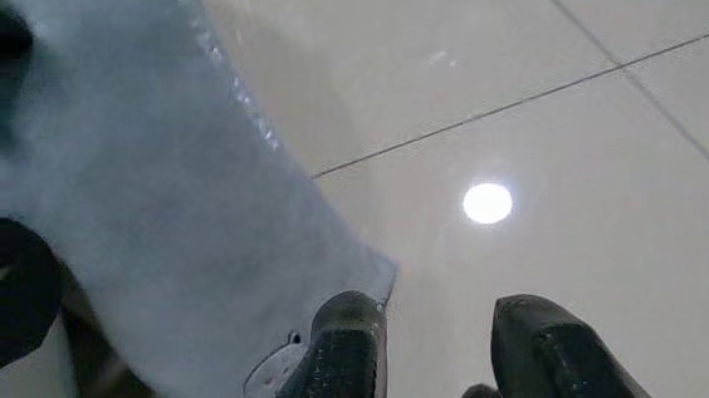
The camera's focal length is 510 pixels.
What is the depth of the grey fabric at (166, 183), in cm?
34.7
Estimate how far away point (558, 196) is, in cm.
65.0
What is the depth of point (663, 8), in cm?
86.1
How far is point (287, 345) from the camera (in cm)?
39.9
